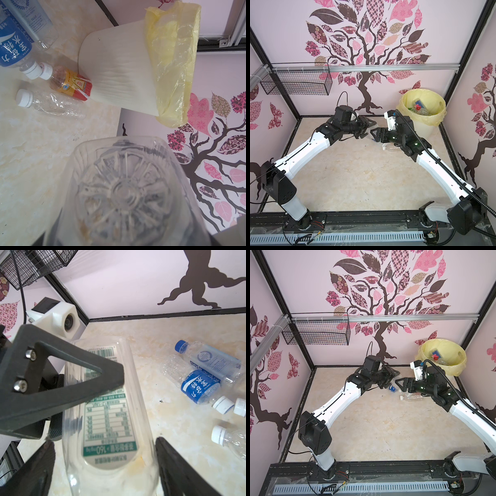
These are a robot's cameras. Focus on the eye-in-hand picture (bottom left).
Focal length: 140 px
<question>How far across, left or right, is the blue-label bottle seen at (x=198, y=386) from the jaws (cm)?</question>
<answer>right by 20.5</answer>
<question>How far forward is the blue-label bottle seen at (x=198, y=386), measured from the fingertips along where the gripper points (cm)? Number only.</question>
<answer>18.0</answer>
